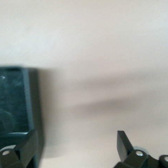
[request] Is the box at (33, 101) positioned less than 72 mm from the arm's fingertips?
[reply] no
